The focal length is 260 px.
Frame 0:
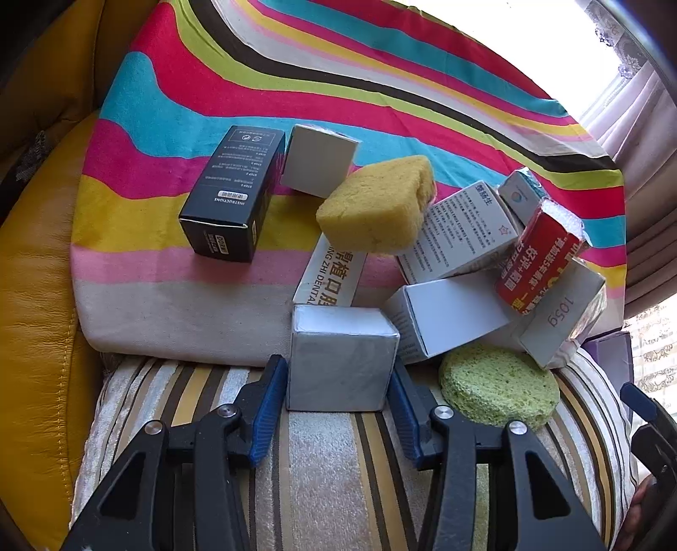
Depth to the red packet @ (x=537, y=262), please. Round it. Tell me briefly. Approximately 10 centimetres.
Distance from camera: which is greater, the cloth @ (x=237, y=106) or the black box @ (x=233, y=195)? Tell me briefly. I'd go with the cloth.
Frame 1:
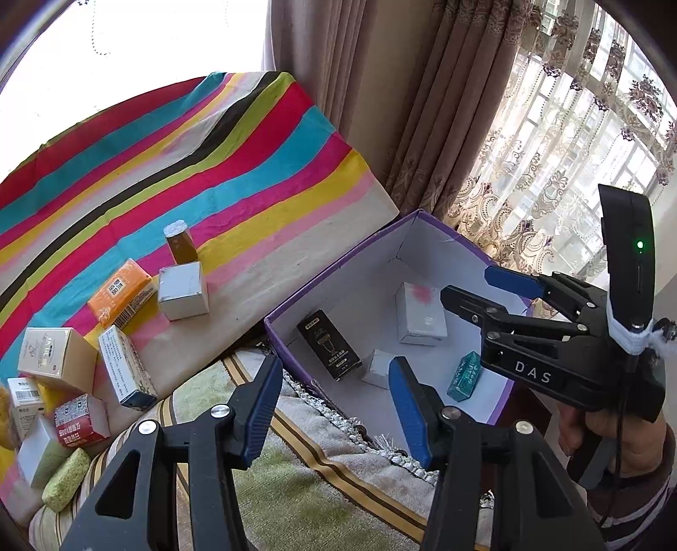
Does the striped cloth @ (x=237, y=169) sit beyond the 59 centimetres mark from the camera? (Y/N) N.
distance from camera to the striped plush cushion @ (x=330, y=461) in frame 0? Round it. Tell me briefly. 9 centimetres, roughly.
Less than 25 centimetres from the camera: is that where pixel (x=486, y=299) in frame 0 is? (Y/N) Y.
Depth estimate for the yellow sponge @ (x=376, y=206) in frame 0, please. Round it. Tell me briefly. 11 centimetres, roughly.
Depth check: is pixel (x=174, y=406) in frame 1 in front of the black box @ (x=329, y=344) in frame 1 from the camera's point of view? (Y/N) Y.
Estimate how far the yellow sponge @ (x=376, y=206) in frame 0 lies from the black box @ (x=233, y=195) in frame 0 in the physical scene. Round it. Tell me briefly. Roughly 7 centimetres in a straight line.
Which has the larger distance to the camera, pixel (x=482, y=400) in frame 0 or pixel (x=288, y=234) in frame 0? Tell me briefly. I'd go with pixel (x=288, y=234) in frame 0.
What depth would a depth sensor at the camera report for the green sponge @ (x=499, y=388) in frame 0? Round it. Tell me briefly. Its depth is about 11 centimetres.
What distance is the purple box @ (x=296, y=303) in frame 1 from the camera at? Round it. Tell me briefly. Roughly 27 centimetres.
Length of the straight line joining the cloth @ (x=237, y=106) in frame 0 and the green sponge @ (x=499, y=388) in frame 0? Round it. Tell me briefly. Roughly 31 centimetres.
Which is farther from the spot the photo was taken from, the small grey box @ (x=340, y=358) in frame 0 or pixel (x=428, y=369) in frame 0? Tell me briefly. It's pixel (x=428, y=369) in frame 0.
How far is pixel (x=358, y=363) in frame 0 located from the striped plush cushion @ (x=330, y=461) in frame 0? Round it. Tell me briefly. My estimate is 4 centimetres.
